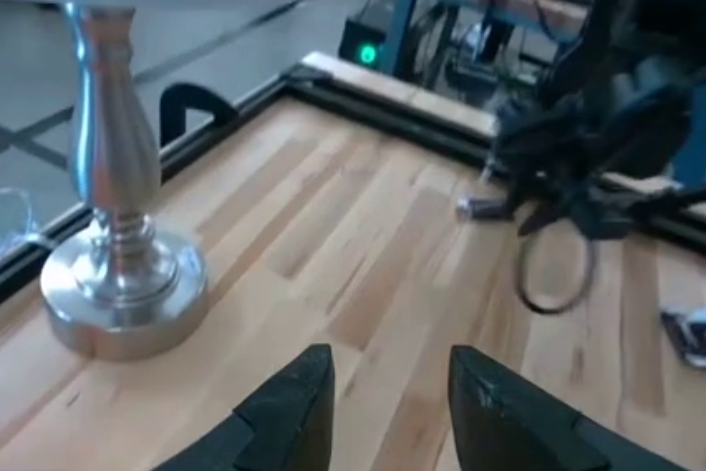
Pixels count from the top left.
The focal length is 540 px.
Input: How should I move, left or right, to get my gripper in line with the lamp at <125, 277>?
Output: left
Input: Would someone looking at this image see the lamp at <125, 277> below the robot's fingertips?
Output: no
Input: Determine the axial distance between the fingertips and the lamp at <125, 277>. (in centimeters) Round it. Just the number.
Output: 29
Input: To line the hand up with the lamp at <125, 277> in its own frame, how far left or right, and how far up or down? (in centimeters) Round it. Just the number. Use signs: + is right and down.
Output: -18, 8
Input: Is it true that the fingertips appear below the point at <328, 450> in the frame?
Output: no
